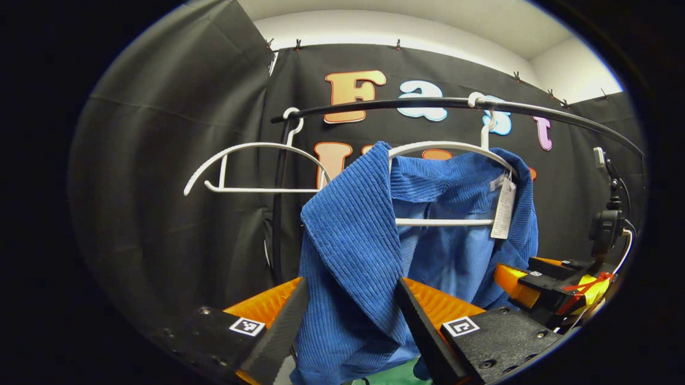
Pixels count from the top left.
Q1. I'm checking: the blue corduroy jacket at <357, 239> further than 8cm from the camera?
A1. yes

Q2. What's the camera's distance to point <255, 81>, in centimetres? Round it.
A2. approx. 80cm

Q3. Tell me the distance from the viewpoint to the black rail at <393, 103>. In centimetres, please. Round it.
A3. approx. 27cm

Q4. Could you estimate how far point <307, 197> is from the camera, in centimetres? Round it.
A4. approx. 93cm

